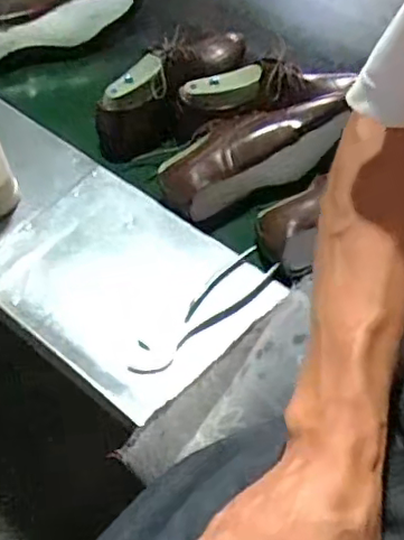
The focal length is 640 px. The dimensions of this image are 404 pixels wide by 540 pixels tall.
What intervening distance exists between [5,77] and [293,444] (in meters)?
0.781

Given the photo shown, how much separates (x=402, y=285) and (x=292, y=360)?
7.74 inches

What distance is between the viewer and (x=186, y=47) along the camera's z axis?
33.81 inches

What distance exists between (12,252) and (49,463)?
0.727 meters

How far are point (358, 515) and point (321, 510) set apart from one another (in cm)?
2.3

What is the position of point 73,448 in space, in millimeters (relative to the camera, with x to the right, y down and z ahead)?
(-272, 376, 1329)

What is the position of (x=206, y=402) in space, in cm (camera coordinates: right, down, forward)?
(0.4, 12.6, 60.8)

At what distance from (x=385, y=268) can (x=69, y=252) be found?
45.6cm

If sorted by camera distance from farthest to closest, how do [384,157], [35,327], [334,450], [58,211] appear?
[58,211]
[35,327]
[384,157]
[334,450]

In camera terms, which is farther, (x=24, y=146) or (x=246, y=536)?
(x=24, y=146)

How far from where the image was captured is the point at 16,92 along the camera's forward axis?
96.5cm

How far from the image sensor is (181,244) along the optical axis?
2.469ft

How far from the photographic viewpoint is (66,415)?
4.311 feet

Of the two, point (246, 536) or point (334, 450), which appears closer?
point (246, 536)

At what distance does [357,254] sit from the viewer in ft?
1.288

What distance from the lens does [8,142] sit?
2.590ft

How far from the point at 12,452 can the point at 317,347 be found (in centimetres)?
106.6

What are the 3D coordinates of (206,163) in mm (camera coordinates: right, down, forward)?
(5, -125, 750)

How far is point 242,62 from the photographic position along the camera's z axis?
973mm

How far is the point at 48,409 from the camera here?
1.301 m

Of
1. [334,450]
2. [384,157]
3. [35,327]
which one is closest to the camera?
[334,450]

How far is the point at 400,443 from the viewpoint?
0.429 m
